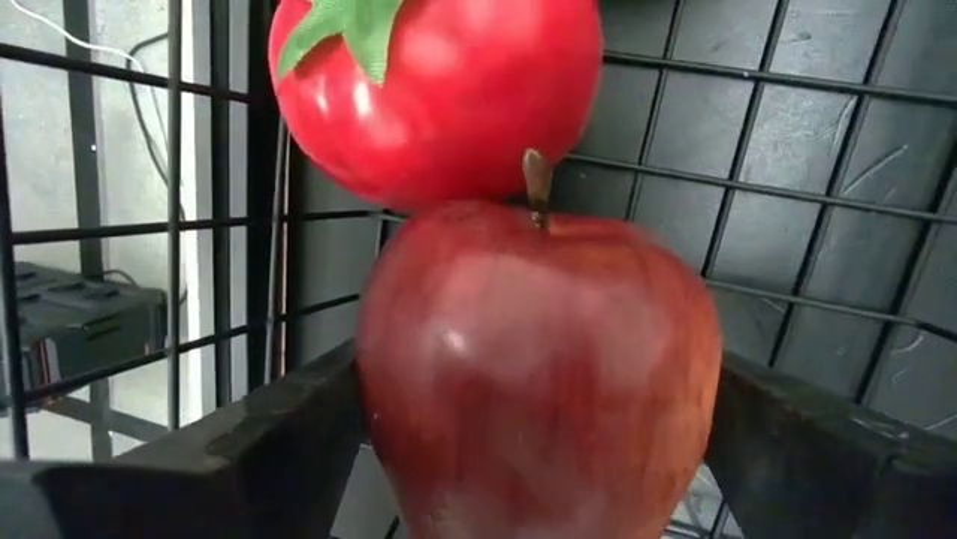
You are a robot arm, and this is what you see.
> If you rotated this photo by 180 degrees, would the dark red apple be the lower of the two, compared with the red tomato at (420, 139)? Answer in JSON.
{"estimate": "no"}
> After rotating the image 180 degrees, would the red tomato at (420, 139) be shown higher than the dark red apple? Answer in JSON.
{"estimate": "no"}
